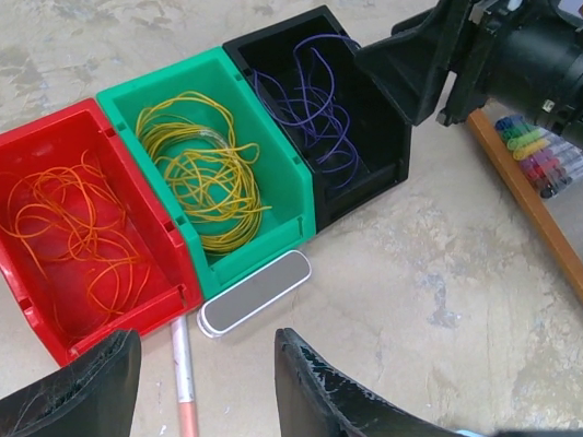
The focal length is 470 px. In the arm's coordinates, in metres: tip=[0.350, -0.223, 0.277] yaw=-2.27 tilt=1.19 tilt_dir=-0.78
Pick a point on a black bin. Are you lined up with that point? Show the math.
Black bin: pixel (259, 50)
Where the gripper would land, going straight down: (155, 395)
Offset right in the picture ≈ 0.074 m
Offset up in the picture ≈ 0.302 m
Picture right, in the arm's axes = (cos(yaw), sin(yaw)) = (cos(-2.27), sin(-2.27)) = (-0.644, -0.765)
Picture up, in the arm's axes = (-sin(yaw), cos(yaw)) = (0.765, -0.644)
Move = offset right · picture right + offset up · picture up = 0.074 · (-0.644, -0.765) + 0.302 · (0.765, -0.644) = (0.183, -0.251) m
Target = tip + move = (0.350, -0.223) + (0.183, -0.251) = (0.533, -0.474) m
Distance to move = √(0.183² + (-0.251)²) = 0.311 m
Lined up (within 0.02 m)? 0.311 ≥ 0.02, so no
